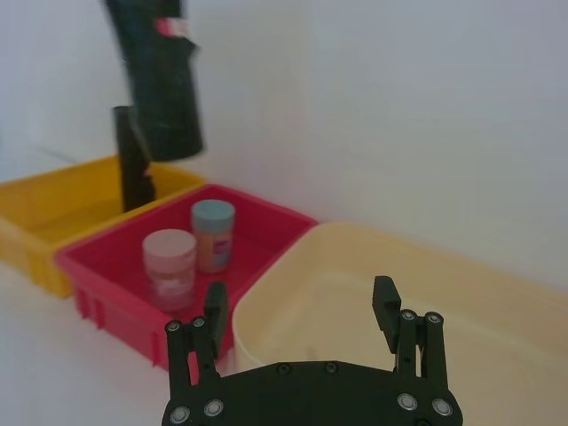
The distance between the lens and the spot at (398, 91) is 38.5 cm.
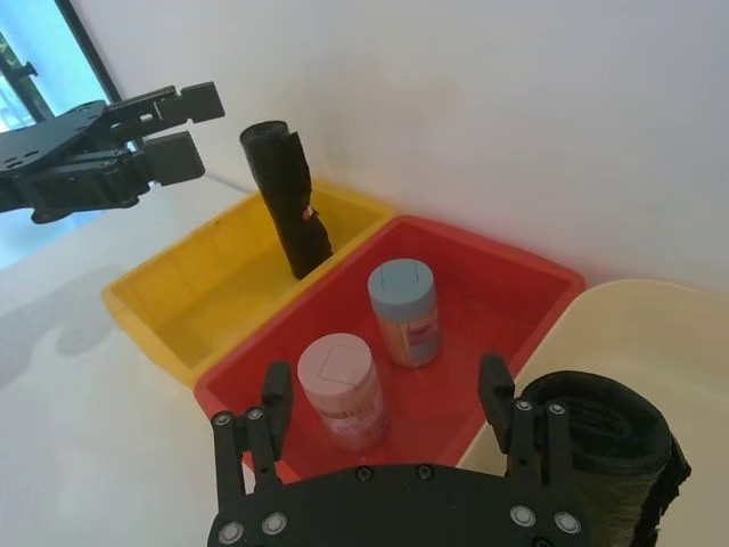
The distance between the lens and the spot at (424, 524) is 9.8 cm.
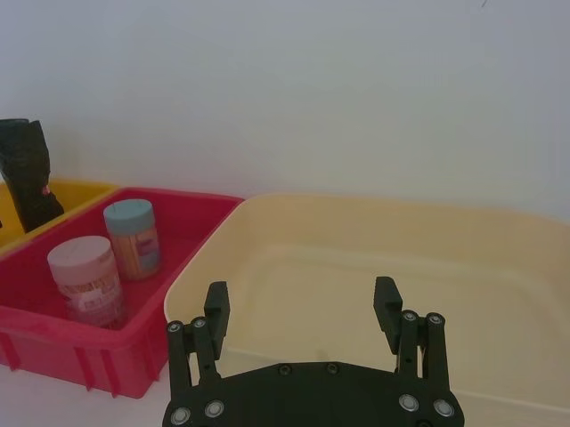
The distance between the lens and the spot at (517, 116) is 36.0 cm.
